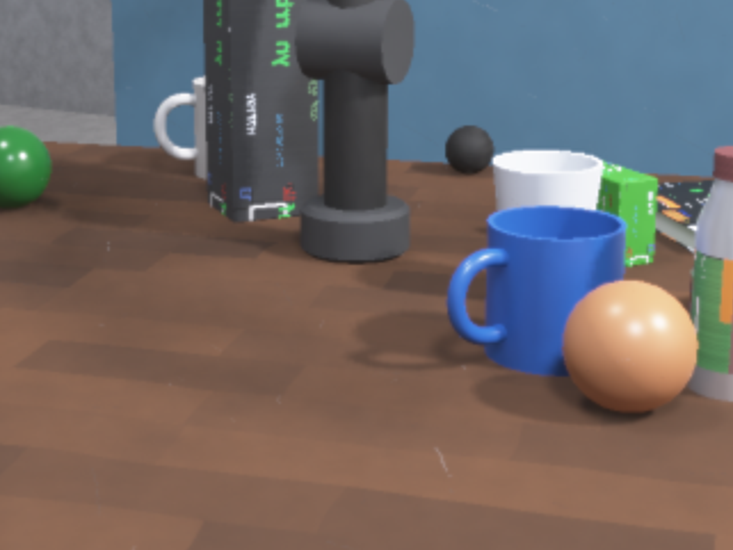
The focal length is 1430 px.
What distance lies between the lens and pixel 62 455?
687 mm

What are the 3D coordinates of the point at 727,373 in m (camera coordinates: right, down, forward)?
(0.186, 0.050, 0.760)

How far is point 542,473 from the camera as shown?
676 millimetres

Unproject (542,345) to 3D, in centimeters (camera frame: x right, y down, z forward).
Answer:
(9.5, 3.8, 79.2)

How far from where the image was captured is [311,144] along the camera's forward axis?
1109 mm

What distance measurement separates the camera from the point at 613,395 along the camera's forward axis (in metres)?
0.723

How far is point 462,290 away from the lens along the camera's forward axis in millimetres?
776

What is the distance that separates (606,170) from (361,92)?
0.181 meters

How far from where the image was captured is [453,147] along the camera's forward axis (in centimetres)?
124.5

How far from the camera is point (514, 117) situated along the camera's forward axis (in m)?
1.579

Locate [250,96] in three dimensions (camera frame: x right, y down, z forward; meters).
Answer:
(-0.088, -0.135, 1.078)

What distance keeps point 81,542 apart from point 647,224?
1.707 ft

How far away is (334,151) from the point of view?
99.2 centimetres

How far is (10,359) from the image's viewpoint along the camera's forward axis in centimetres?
81.0
